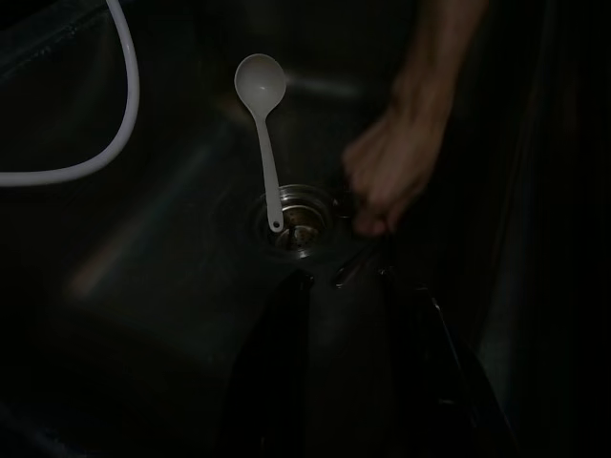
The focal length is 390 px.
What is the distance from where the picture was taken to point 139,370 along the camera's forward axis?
0.325 metres

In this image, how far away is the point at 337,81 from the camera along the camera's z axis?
0.525 meters

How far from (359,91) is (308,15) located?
112mm

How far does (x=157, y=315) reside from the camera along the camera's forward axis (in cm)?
36.1

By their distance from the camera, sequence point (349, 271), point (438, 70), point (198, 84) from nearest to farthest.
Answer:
1. point (438, 70)
2. point (349, 271)
3. point (198, 84)

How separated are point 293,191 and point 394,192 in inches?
6.20

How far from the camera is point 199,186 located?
0.454 meters

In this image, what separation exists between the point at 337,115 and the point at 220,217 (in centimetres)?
21.1

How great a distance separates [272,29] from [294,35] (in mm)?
30

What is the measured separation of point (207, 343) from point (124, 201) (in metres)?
0.175

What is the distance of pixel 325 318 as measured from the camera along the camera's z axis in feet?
1.174

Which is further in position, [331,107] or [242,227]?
[331,107]

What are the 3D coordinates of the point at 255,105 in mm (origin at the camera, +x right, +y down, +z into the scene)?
(-73, -162, 520)

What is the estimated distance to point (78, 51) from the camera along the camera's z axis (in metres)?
0.334

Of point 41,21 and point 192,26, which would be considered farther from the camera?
point 192,26

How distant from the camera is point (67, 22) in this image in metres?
0.325

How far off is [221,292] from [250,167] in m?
0.168

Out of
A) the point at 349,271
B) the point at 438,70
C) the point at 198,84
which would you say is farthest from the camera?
the point at 198,84

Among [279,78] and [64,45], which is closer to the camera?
[64,45]

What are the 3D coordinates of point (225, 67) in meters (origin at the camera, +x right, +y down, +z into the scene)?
(-0.108, -0.204, 0.496)

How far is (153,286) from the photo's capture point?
37.9 centimetres

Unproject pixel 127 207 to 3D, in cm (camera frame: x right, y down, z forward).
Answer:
(-19.2, -2.0, 40.6)

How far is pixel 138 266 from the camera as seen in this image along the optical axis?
389mm
